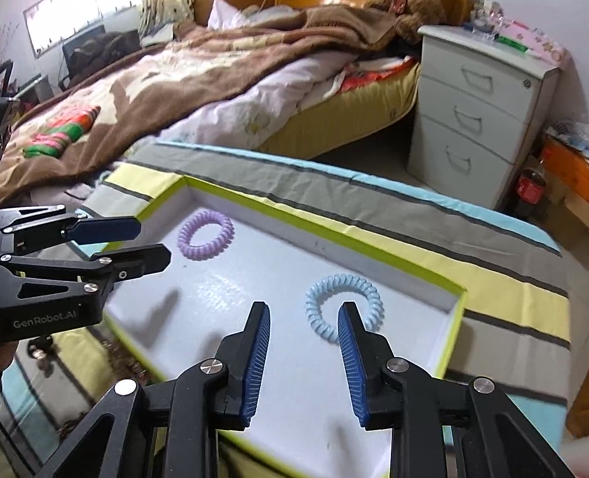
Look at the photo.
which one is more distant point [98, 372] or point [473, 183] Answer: point [473, 183]
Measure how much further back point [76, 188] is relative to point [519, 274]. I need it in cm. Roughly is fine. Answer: 26
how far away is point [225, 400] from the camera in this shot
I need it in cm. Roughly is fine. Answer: 7
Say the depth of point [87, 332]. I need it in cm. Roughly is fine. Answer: 20
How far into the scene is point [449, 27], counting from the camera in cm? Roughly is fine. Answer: 67
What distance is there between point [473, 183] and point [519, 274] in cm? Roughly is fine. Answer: 75
